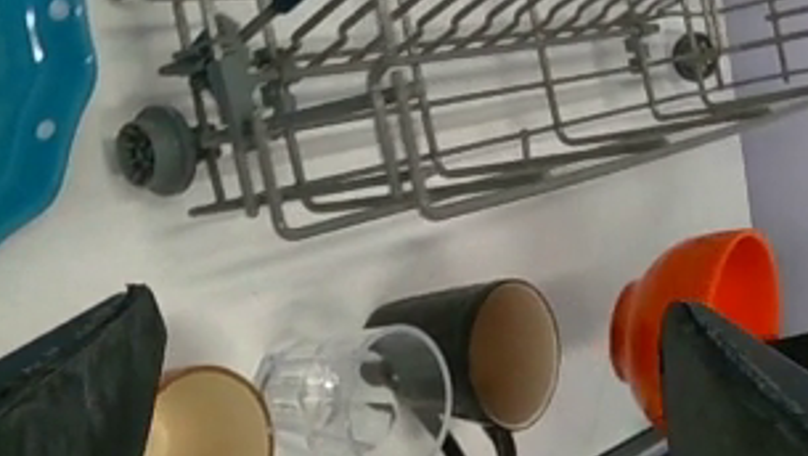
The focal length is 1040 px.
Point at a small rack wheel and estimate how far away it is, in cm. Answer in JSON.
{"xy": [160, 144], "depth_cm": 39.2}
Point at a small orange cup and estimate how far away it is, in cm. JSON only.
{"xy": [724, 271], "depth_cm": 50.5}
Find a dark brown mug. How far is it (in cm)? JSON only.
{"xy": [494, 332], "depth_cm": 47.8}
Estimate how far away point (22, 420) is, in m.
0.10
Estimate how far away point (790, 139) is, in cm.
89.0
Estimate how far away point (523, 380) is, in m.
0.50
